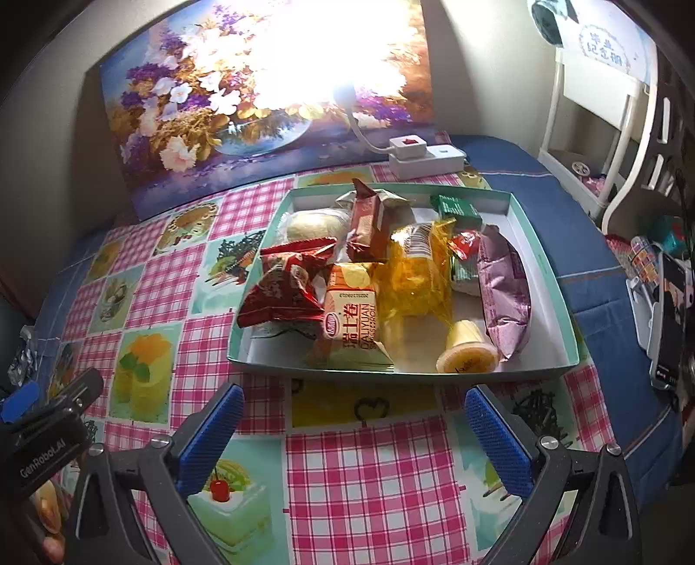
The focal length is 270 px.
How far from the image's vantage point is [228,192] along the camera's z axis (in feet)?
1.312

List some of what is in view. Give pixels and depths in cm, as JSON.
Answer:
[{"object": "red foil bag", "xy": [284, 284], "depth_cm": 18.6}, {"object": "yellow packet", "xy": [418, 270], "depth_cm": 19.8}, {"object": "orange carton", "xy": [352, 319], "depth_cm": 19.2}, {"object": "shallow teal tray", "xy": [547, 300], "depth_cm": 21.4}, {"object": "small yellow cup", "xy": [468, 354], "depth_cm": 17.2}, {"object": "purple packet", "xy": [503, 291], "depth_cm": 16.9}]

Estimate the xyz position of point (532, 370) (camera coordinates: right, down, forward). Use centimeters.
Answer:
(13.4, 4.8, 16.1)

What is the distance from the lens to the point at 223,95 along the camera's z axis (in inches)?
11.46

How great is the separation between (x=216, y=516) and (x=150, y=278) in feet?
1.072

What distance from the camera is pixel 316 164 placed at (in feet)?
1.292

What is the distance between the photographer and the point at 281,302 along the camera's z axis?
19.1 cm

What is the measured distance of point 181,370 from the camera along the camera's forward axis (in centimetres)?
22.5

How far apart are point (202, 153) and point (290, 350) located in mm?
389

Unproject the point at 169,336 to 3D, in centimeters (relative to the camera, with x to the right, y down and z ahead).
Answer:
(-20.6, 3.4, 24.9)

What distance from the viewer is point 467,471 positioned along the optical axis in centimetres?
15.6

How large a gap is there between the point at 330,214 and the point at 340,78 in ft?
0.615

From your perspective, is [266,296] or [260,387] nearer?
[266,296]

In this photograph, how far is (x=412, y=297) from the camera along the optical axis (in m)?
0.201

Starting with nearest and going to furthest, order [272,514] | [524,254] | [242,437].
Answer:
[272,514] < [242,437] < [524,254]

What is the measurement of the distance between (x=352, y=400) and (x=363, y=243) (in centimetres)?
13.0

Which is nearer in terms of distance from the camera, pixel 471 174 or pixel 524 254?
pixel 524 254

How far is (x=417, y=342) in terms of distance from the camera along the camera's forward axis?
218mm
